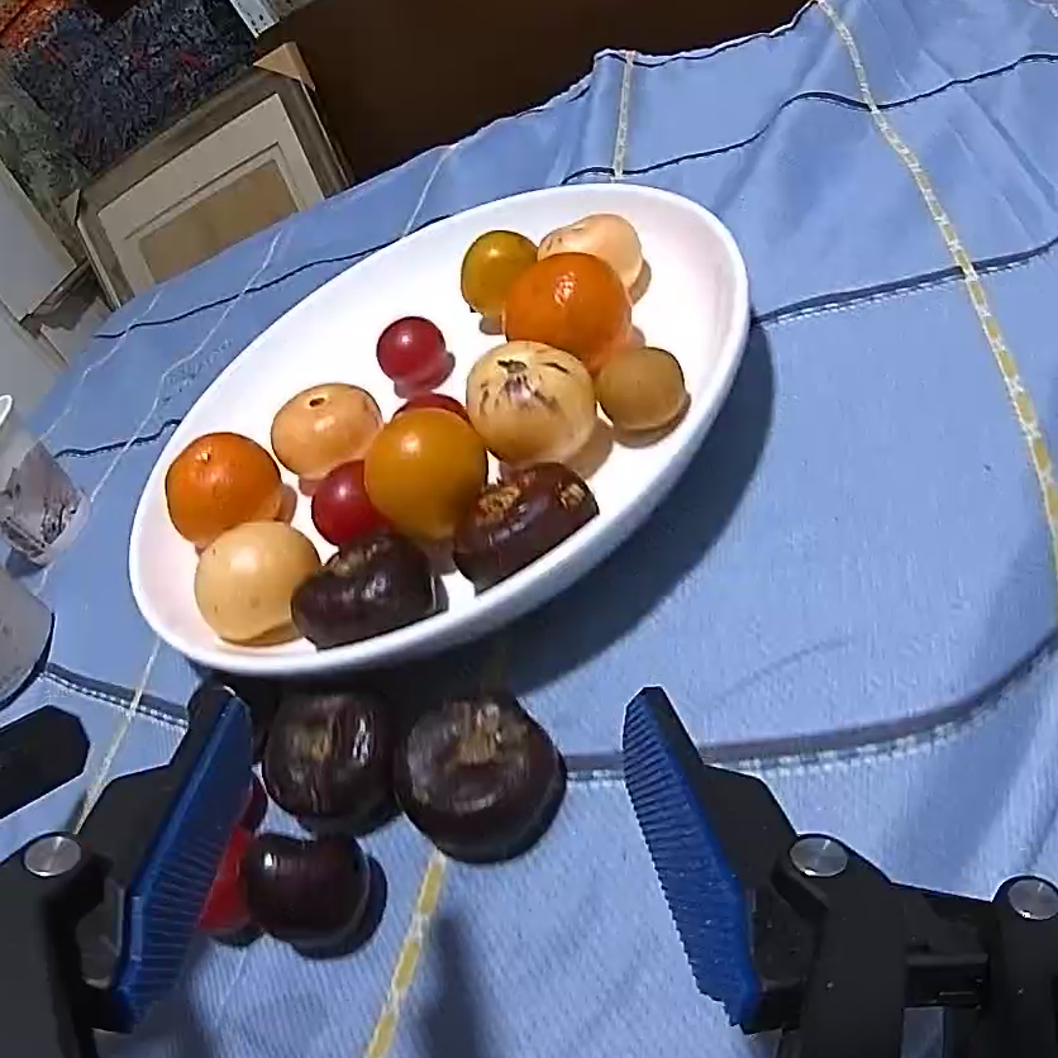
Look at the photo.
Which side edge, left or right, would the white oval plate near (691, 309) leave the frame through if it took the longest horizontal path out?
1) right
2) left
2) left
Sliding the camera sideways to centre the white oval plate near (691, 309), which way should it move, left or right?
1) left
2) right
2) right
